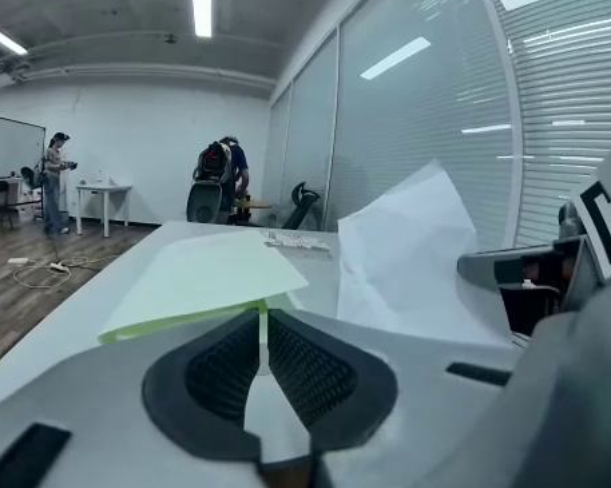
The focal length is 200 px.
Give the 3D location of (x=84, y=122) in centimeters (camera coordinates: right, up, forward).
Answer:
(-376.3, 201.4, 179.5)

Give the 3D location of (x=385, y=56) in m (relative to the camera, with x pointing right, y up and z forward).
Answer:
(0.491, 0.971, 0.809)

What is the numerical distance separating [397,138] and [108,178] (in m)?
3.593

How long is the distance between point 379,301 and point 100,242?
10.442 feet

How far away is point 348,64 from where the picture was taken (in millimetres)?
1096

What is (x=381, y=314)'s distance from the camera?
0.269 metres

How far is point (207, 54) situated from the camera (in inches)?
88.88

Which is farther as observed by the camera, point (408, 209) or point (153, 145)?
point (153, 145)

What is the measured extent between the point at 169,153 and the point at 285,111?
6.873 ft

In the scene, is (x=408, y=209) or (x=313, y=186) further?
(x=313, y=186)

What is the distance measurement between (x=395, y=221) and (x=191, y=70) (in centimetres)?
360.3

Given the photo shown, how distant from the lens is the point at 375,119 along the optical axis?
97.0 centimetres

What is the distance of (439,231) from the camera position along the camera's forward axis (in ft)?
0.780

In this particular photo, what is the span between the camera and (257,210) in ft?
11.070

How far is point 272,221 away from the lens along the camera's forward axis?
2.678 meters

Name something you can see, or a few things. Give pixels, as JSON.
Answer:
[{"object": "folder", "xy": [213, 276]}]

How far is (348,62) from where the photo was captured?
1089 millimetres
